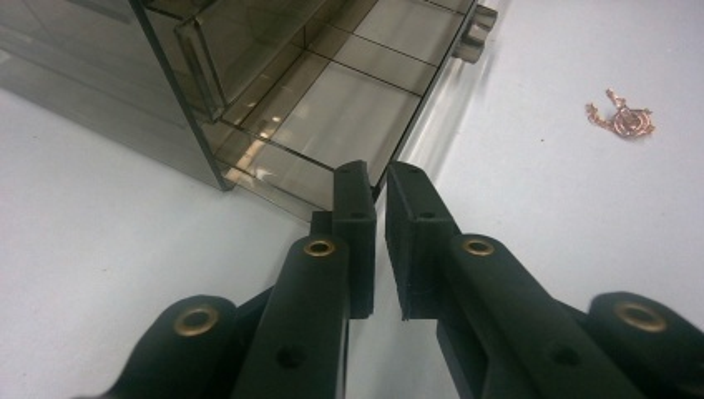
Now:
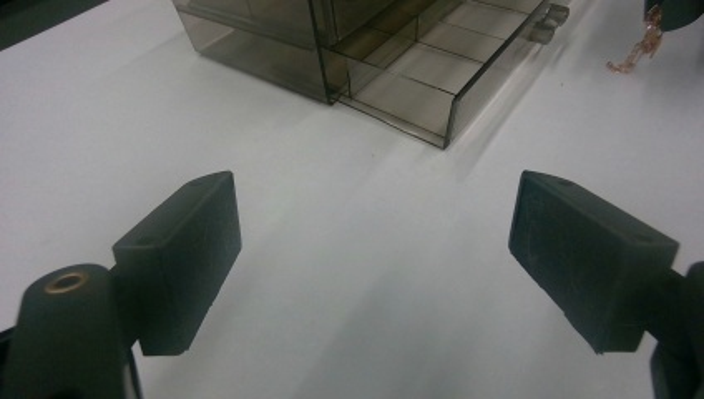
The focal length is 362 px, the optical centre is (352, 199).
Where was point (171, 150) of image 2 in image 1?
out of view
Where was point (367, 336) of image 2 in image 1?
out of view
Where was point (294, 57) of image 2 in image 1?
[154, 126]
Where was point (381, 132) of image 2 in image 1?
hidden
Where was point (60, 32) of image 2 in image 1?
out of view
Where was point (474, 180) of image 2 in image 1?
hidden
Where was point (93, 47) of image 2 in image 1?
out of view
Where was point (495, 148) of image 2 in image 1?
hidden
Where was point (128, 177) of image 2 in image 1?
out of view
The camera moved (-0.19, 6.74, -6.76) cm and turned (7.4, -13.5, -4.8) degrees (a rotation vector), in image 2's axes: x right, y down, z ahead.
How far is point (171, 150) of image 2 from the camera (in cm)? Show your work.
Match in image 1: out of view, so can't triangulate
Depth: about 20.6 cm
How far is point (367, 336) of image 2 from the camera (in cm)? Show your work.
Match in image 1: out of view, so can't triangulate
Depth: about 12.8 cm
